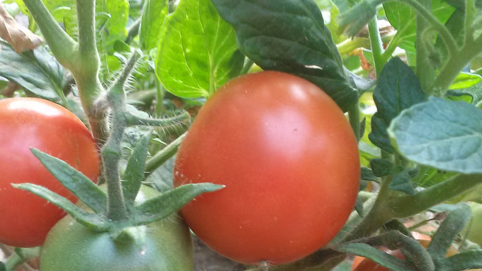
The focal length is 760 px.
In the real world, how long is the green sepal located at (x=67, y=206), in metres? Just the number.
0.033

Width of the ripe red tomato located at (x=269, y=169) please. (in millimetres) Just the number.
63

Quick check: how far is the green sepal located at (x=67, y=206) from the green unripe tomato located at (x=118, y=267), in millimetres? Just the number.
27

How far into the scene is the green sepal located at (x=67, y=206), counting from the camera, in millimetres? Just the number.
240

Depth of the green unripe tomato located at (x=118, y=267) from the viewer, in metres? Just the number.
0.250

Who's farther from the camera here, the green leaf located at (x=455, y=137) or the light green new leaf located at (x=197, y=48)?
light green new leaf

